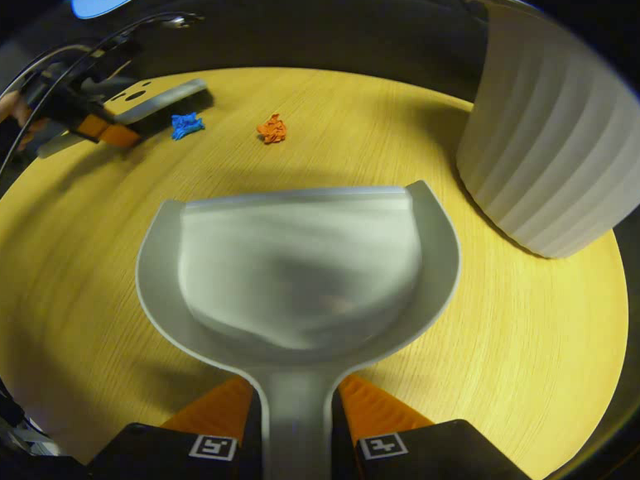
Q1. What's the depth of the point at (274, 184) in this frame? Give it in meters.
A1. 0.228 m.

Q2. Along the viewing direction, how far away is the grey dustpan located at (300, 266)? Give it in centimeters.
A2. It's roughly 17.1 cm from the lens.

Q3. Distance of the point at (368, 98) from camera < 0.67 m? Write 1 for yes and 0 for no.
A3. 1

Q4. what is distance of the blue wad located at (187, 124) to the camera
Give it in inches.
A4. Roughly 10.6 in from the viewpoint.

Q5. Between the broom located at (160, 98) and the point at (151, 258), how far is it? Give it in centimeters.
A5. About 28.0 cm.

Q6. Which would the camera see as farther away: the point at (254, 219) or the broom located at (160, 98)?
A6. Probably the broom located at (160, 98).

